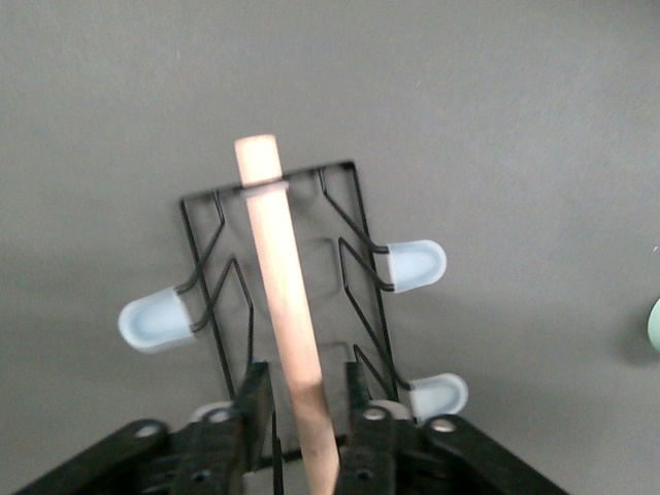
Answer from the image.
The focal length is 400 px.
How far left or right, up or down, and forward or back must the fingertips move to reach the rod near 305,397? 0cm left, then 1cm up, then 1cm back
